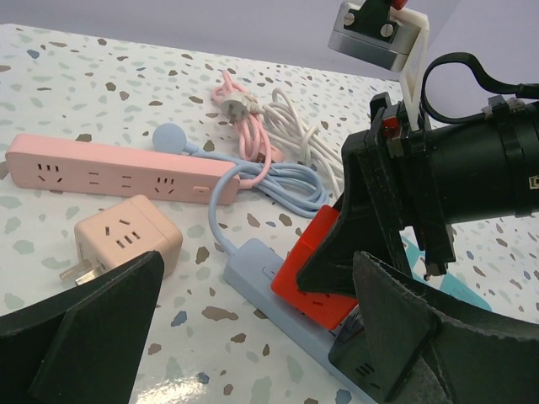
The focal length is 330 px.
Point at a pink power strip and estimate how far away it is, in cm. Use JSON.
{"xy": [42, 162], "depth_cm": 27.6}
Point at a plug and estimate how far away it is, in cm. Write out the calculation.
Pixel: (131, 227)
Edge pixels: (75, 243), (181, 233)
Span in pixels = sqrt((181 - 75)^2 + (243 - 233)^2) = 106 px
Actual span ≈ 7.4 cm
Distance = focal length * actual span / span in pixels = 330 * 7.4 / 106 = 23.0 cm
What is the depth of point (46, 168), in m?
0.282
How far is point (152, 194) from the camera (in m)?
0.328
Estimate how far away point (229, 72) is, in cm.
56.7
